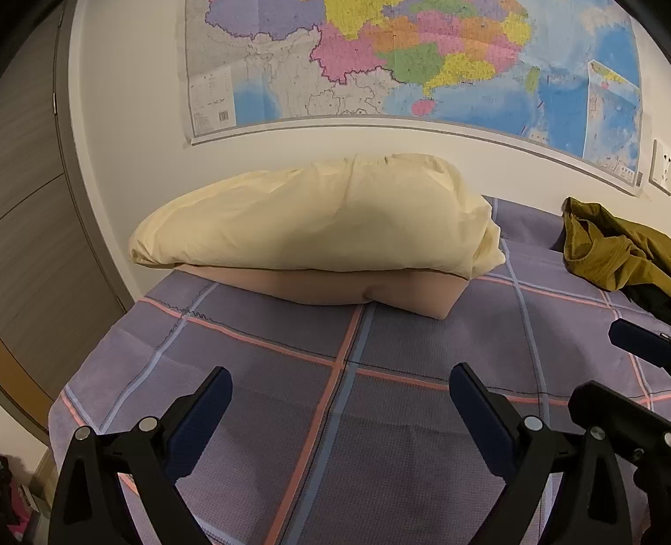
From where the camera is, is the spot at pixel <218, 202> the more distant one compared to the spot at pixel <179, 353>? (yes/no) yes
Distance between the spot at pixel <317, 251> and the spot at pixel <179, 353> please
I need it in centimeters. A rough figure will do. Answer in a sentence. The direct distance between the spot at pixel <317, 251> and the spot at pixel <179, 353> works out to 15 cm.
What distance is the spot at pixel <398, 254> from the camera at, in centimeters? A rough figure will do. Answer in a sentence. The camera sees the spot at pixel <398, 254> at a depth of 23 cm.
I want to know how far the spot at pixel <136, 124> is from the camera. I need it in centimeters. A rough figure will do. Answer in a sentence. The depth of the spot at pixel <136, 124> is 54 cm.
